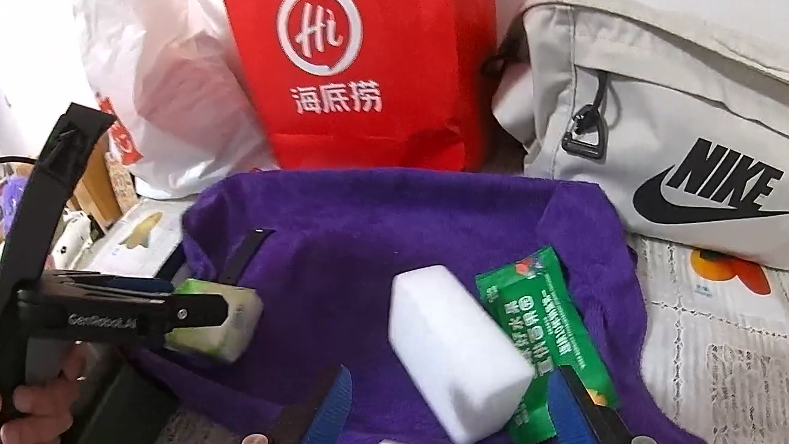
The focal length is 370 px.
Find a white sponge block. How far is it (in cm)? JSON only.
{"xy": [466, 369], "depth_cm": 15.3}
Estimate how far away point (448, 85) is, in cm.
25.2
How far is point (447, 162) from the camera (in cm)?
30.5
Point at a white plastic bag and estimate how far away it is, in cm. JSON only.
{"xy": [187, 128], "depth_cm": 29.5}
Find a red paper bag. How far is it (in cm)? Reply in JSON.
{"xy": [359, 3], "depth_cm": 21.3}
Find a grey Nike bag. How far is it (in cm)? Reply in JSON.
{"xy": [713, 139], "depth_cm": 19.4}
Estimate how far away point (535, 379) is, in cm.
17.9
